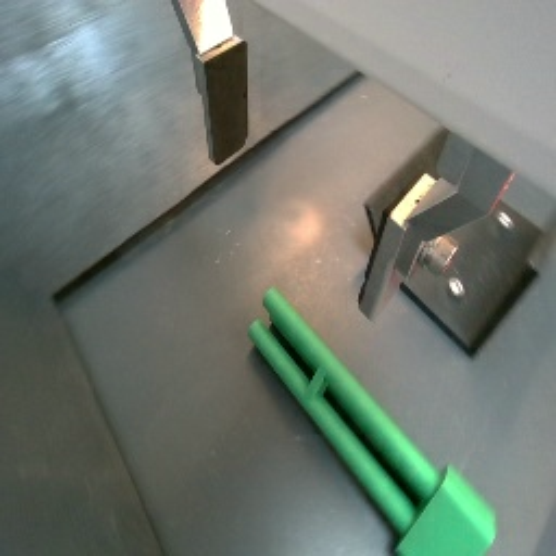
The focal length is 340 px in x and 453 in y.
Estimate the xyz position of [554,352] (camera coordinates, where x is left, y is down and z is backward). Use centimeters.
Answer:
(-19.9, 3.8, -23.6)

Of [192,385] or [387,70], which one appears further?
[192,385]

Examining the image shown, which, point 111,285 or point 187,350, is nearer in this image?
point 187,350

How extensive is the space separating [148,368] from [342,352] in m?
0.133

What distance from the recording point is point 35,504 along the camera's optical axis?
0.154 m

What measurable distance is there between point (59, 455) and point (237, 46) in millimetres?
173

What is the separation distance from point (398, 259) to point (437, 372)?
15.0cm

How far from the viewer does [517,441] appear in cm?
20.9

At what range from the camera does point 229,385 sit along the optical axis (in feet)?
0.743

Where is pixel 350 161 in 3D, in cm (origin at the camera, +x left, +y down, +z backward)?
(-7.6, -8.5, -32.7)

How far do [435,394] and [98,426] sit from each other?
0.213 metres

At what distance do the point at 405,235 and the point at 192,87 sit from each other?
24.7 cm

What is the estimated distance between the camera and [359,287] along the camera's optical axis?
0.261 metres

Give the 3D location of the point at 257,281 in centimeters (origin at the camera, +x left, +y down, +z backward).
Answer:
(1.1, 0.1, -26.5)

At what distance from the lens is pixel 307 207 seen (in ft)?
0.983

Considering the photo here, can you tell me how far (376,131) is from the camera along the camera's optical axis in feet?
1.138

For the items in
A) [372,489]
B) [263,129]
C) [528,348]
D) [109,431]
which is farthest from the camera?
[263,129]

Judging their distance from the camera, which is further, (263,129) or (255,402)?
(263,129)

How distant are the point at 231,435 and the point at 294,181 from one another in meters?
0.180

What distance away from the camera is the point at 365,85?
384 mm

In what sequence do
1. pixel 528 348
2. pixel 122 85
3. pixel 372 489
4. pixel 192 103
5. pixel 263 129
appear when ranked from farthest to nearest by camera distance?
pixel 263 129 > pixel 192 103 > pixel 122 85 > pixel 528 348 > pixel 372 489

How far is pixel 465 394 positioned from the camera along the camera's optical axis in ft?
0.732

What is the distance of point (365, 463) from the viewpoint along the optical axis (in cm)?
18.6
